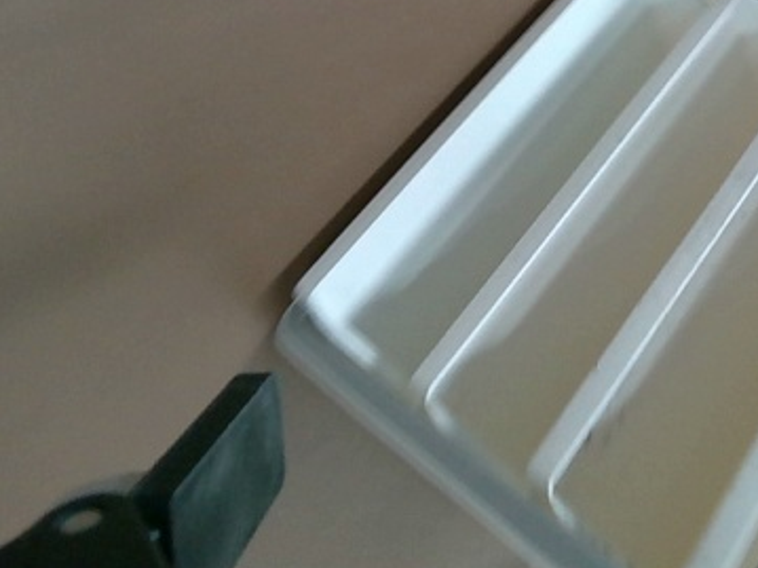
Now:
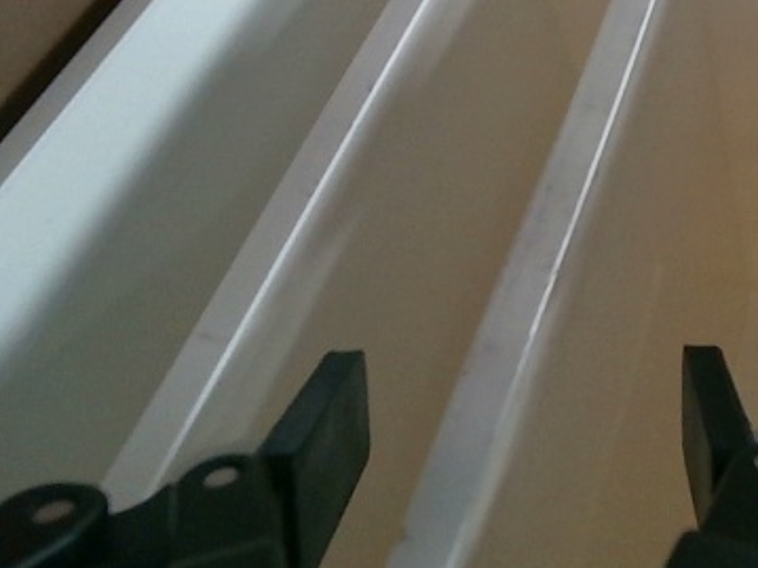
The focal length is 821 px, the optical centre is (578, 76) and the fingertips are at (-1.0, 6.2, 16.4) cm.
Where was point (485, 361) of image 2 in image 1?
[650, 301]
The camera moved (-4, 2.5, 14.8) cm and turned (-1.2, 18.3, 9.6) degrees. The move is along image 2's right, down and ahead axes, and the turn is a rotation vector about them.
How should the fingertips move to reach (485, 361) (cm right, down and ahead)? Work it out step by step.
Match in image 1: (650, 301)
Lens distortion: small
Without the rotation = (650, 301) rotated by (1.2, -18.3, -9.6) degrees = (422, 293)
Shift in y = 293 - 361 = -68 px
Pixels from centre = 293 - 76 = 217 px
Depth = (focal length × move down - pixels from centre × move ahead) / shift = (821 × 2.5 - 217 × 14.8) / (-68) = (2052.5 - 3211.6) / (-68) = -1159.1 / (-68) = 17.0 cm
Right of the camera = (x - centre x) × depth / focal length = (485 - 578) × 17.0 / 821 = -1.9 cm
Down from the camera = (y - centre y) × depth / focal length = (361 - 76) × 17.0 / 821 = 5.9 cm
Offset = (right, down, depth) - fingertips = (-1.9, 5.9, 17.0) - (-1.0, 6.2, 16.4) = (-0.9, -0.3, 0.6) cm
Is that point where the fingertips would close? maybe
